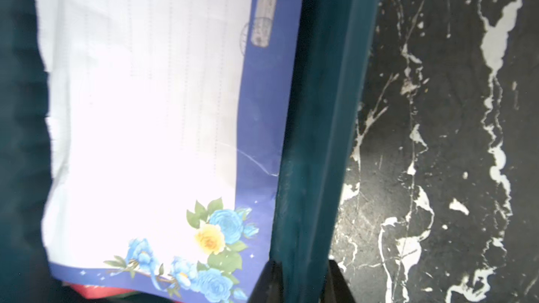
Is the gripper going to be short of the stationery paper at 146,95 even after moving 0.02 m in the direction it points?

Yes

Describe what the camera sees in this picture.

A dark teal container or tray lies on a black surface with white marble-like veins. Inside it is white lined paper with a purple-blue border and printed blue and yellow flowers. Dark gripper tips show at the bottom edge, and a bit of something red is visible at the lower left.

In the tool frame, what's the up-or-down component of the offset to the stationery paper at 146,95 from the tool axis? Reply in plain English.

Target offset 0.050 m up.

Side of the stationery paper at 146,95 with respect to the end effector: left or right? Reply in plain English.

Going by the photo, left.

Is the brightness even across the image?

No, the white paper is washed out by bright light while other areas are quite dark.

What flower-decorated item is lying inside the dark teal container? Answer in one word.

Paper

